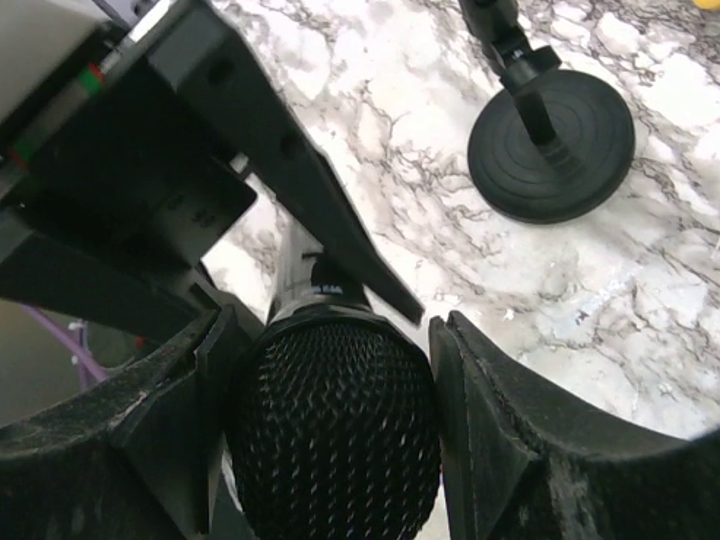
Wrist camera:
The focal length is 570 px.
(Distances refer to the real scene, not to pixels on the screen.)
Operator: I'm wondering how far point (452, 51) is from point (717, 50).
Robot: 18.8 cm
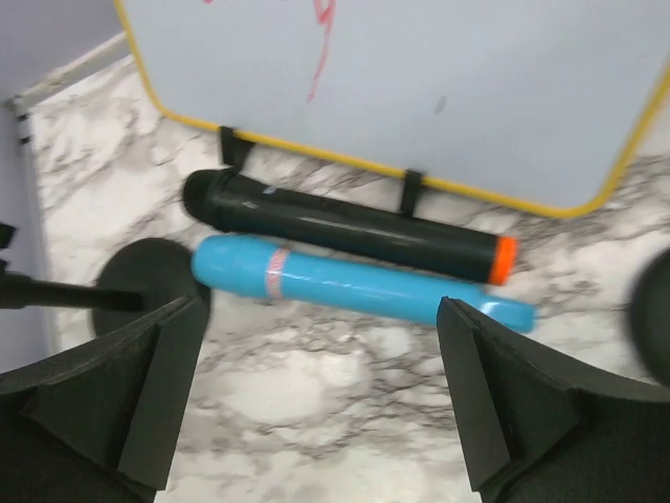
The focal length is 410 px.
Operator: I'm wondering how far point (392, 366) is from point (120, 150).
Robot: 32.0 cm
